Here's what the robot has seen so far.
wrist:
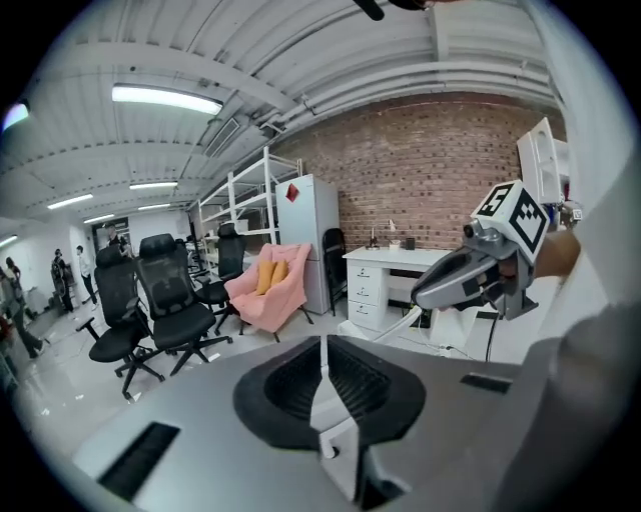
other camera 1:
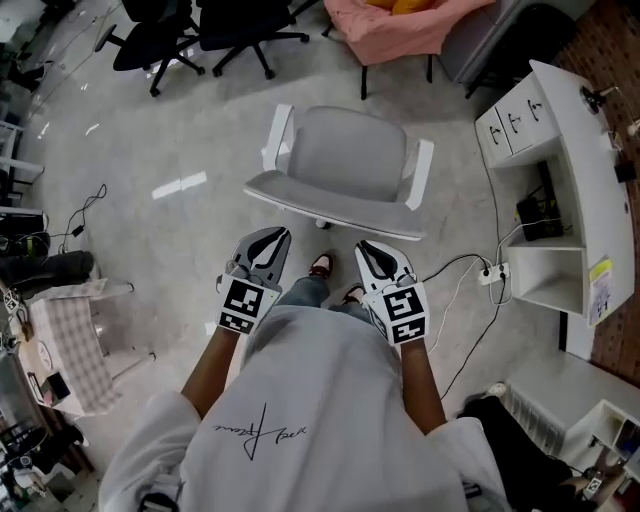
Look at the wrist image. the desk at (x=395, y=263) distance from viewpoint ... 1.16 metres
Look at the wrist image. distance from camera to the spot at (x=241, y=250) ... 1.71 metres
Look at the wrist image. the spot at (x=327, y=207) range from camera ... 1.63 metres
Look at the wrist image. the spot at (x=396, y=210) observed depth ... 1.56 metres
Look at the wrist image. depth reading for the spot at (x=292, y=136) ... 2.07 metres
